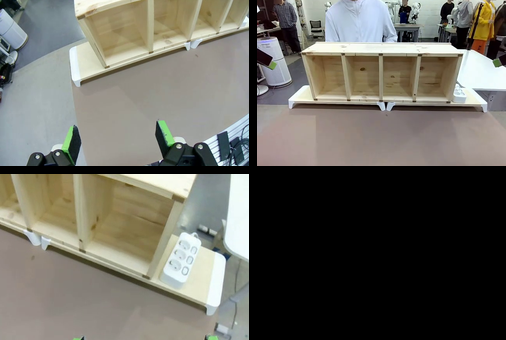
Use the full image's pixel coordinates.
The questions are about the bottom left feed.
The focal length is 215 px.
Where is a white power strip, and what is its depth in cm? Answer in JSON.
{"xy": [180, 260], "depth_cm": 58.5}
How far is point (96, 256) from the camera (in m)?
0.573
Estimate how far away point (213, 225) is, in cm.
227.1
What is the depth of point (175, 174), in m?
0.358
